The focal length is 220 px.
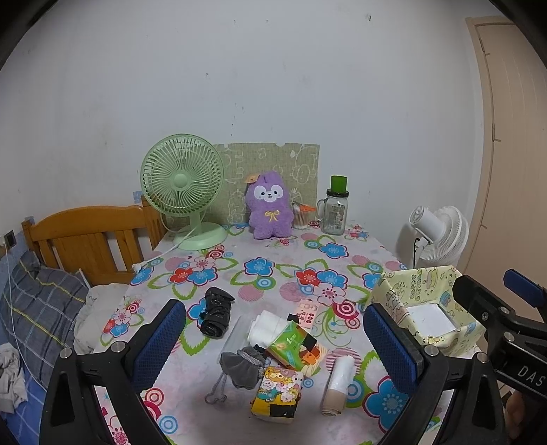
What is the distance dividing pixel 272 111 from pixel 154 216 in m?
0.534

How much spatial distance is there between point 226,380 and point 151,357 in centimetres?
23.5

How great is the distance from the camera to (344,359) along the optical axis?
24.9 centimetres

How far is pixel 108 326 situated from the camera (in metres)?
0.289

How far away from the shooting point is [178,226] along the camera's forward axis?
0.743 meters

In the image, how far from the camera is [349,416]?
17.6 centimetres

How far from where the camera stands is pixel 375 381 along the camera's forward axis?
219 millimetres

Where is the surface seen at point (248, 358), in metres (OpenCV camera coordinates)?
(-0.032, 0.173, 0.236)

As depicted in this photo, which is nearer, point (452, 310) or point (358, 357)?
point (358, 357)

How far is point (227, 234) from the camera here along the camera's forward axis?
0.682 meters

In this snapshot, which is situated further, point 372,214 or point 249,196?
point 372,214

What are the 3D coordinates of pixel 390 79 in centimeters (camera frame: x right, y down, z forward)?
(46.3, -58.5, 63.4)

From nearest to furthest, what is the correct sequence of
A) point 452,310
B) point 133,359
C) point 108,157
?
point 133,359 < point 452,310 < point 108,157

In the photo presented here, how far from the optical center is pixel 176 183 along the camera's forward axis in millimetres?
469

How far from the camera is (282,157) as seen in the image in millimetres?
717

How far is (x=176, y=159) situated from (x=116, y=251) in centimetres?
55.9

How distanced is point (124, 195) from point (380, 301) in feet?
2.773

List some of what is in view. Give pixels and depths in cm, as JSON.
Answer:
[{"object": "grey drawstring pouch", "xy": [244, 367], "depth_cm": 22.8}]
